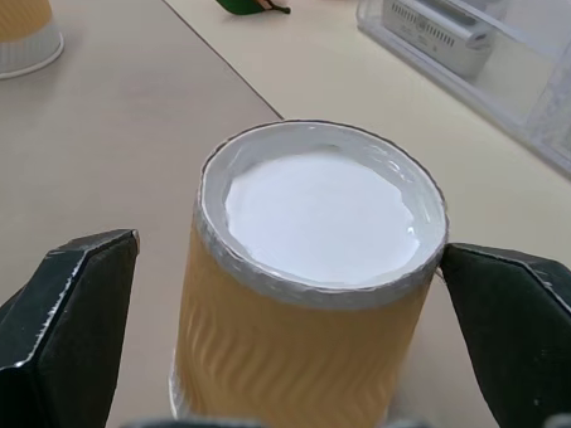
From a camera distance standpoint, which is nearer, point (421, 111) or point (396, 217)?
point (396, 217)

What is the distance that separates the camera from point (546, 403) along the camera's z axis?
0.072 metres

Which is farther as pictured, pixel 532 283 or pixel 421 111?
pixel 421 111

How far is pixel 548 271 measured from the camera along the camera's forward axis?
77 millimetres

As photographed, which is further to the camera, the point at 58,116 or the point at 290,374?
the point at 58,116

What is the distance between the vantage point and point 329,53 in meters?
0.333

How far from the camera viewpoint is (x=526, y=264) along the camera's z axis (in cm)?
8.0

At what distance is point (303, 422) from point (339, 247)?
0.118 feet

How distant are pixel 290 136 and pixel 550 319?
0.066 metres

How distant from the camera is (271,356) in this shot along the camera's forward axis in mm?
96

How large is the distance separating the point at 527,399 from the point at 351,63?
27.9 centimetres

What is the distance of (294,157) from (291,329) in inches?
1.58

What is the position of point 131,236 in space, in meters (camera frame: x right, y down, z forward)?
(-0.033, 0.005, 0.105)

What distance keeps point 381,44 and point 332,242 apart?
0.924 ft

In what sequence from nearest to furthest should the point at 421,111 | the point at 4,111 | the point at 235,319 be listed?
the point at 235,319
the point at 4,111
the point at 421,111

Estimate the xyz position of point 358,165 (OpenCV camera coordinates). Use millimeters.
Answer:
(17, -11, 115)

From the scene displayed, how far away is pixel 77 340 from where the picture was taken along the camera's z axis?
0.214 ft

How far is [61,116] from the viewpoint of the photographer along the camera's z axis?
0.250m

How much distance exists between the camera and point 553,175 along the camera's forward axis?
265mm

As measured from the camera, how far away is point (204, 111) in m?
0.269

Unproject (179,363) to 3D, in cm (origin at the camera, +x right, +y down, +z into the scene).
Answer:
(-2.6, 3.7, 12.3)

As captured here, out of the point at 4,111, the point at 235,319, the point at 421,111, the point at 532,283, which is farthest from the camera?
the point at 421,111
